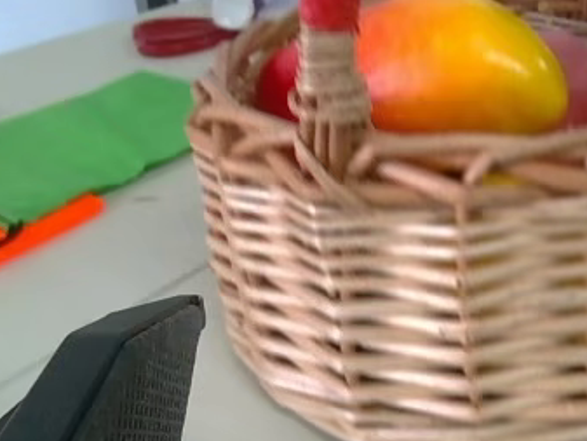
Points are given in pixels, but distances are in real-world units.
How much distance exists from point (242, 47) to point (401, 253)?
0.401 ft

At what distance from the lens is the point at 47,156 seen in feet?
1.38

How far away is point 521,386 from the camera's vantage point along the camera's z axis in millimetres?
165

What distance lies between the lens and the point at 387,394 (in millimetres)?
180

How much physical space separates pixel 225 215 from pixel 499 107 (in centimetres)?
8.8

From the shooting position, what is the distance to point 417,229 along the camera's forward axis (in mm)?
153

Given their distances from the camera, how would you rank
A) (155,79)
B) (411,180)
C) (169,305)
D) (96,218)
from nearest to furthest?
(169,305) < (411,180) < (96,218) < (155,79)

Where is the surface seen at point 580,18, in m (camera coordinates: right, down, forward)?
(0.121, -0.085, 0.283)

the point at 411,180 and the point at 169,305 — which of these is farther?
the point at 411,180

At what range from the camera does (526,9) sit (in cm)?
29.6

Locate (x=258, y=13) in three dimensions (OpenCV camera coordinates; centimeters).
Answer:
(-2.8, -17.4, 60.0)

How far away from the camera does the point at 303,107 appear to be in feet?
0.52

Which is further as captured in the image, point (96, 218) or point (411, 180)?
point (96, 218)

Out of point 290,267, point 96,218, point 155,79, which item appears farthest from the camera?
point 155,79

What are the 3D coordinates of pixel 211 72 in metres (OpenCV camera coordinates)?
(-0.025, -0.046, 0.224)

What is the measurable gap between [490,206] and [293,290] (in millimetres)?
60

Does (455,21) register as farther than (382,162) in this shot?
Yes

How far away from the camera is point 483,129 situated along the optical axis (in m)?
0.21

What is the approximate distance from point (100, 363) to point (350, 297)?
10.4cm

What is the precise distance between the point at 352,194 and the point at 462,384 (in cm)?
5.7

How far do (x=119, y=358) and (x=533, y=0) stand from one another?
271mm

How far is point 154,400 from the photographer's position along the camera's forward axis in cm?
8.4

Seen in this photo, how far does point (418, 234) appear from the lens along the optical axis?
154 millimetres
